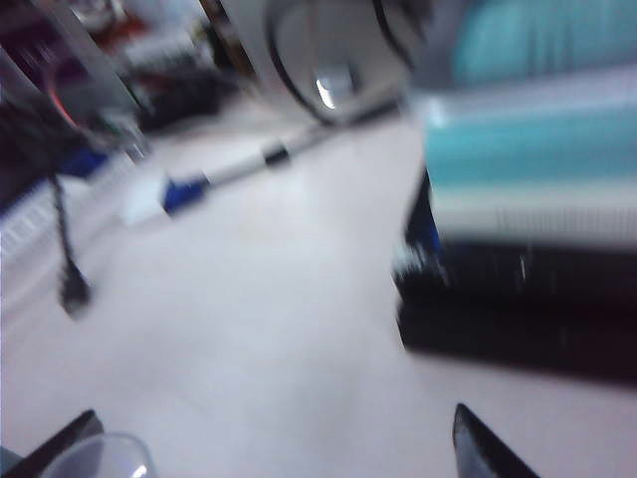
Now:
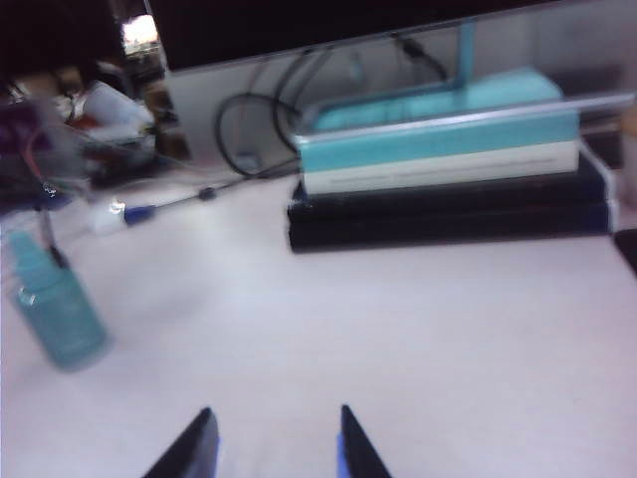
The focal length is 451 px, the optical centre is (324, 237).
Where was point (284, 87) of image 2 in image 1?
out of view
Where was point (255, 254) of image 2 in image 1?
[339, 330]
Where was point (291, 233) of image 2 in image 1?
[401, 317]
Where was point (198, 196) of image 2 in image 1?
[265, 164]
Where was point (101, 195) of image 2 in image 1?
[153, 146]
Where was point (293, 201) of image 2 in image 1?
[407, 253]
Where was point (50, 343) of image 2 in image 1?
out of view
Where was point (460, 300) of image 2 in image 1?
out of view
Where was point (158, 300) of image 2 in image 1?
[176, 425]
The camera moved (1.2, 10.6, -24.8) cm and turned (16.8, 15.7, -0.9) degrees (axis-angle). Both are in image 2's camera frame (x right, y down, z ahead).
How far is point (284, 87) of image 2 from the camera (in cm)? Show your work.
Match in image 1: out of view, so can't triangulate
Estimated depth: about 61.5 cm
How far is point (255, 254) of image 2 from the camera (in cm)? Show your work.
Match in image 1: (339, 330)
Lens distortion: small
Without the rotation = (339, 330) rotated by (-16.8, -15.7, 0.9) degrees = (204, 487)
Parallax in y = 487 - 254 = 233 px
Pixels from centre = 487 - 237 = 250 px
Depth = (focal length * move down - pixels from centre * move ahead) / parallax = (451 * 10.6 - 250 * (-24.8)) / 233 = (4780.6 - (-6200)) / 233 = 10980.6 / 233 = 47.1 cm
